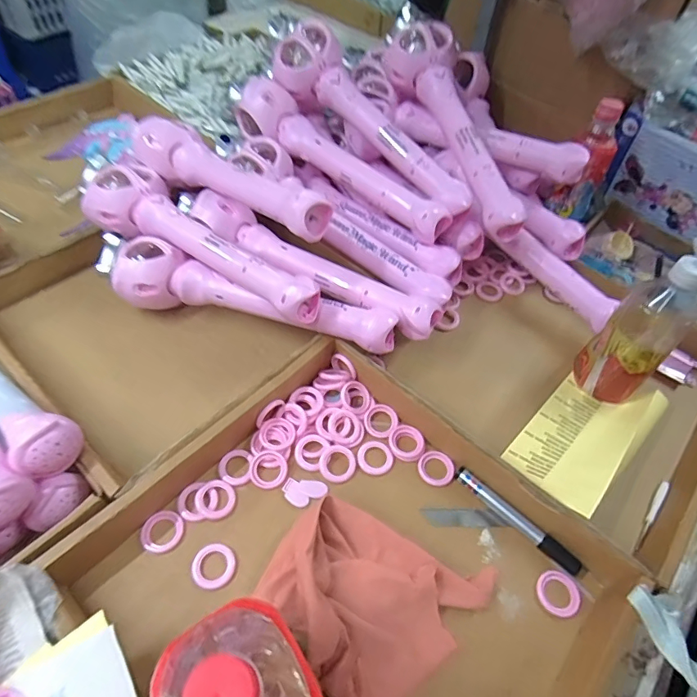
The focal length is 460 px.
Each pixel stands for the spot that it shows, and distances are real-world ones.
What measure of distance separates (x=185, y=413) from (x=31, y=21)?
5.838ft

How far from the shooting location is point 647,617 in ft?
0.71

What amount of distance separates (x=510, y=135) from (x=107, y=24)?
140.0 cm

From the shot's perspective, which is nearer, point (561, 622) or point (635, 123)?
point (561, 622)

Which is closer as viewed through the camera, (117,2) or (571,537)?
(571,537)

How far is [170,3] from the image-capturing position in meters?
1.31

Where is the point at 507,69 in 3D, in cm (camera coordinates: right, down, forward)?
(24.4, -42.9, 71.2)

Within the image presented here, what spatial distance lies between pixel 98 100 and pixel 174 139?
358 mm

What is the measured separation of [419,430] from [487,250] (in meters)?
0.33

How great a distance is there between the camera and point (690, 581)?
441 millimetres

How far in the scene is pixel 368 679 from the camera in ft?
1.20

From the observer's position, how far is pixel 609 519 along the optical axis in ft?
1.53

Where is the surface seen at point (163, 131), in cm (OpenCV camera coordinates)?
(-24.0, -28.2, 60.2)

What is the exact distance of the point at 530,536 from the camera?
1.459 ft

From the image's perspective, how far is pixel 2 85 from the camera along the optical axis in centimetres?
75.6

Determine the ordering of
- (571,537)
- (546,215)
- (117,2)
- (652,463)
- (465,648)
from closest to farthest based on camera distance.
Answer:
(465,648)
(571,537)
(652,463)
(546,215)
(117,2)

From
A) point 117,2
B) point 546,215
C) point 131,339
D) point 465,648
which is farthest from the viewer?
point 117,2

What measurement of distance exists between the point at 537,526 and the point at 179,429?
38.0cm

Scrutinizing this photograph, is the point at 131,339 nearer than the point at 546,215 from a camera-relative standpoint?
Yes

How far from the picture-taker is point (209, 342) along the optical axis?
1.857 feet

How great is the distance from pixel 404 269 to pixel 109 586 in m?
0.43

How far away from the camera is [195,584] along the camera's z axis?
0.41 m

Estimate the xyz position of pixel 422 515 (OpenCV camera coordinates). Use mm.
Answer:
(73, 165, 457)
